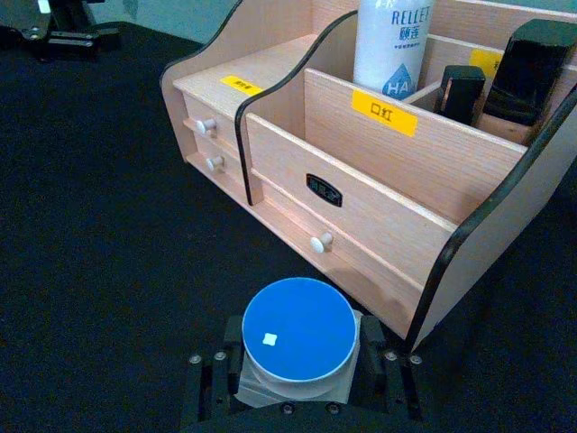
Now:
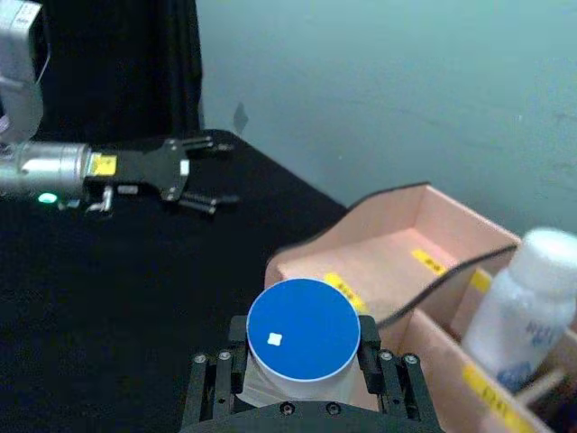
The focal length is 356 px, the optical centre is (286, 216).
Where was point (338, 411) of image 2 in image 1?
on the gripper
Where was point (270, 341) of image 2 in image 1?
moved
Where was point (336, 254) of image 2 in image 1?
[233, 63]
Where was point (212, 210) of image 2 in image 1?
[89, 44]
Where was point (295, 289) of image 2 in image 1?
moved
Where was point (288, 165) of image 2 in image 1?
[191, 35]
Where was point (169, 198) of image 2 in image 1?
[34, 37]
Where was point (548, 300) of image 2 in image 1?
out of view
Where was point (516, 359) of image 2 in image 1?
[394, 66]
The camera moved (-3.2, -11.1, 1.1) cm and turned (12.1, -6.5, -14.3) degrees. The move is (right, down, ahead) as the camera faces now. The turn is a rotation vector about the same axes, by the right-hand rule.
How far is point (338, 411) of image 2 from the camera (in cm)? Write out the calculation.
Same point in image 1: it moves with the camera, so can't triangulate
Depth by eye ≈ 10.2 cm
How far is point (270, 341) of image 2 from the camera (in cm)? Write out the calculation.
Same point in image 1: it moved, so can't triangulate
Depth by eye ≈ 14.3 cm
